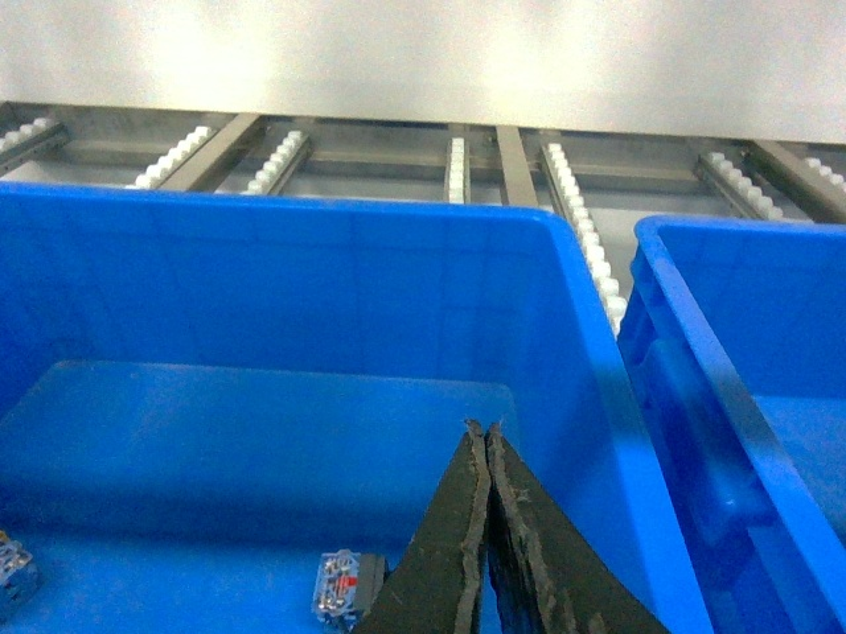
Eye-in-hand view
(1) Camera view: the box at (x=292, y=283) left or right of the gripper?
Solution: left
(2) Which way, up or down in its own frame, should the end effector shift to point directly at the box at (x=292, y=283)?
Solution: down
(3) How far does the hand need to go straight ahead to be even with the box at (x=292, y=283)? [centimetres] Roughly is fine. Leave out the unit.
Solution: 28
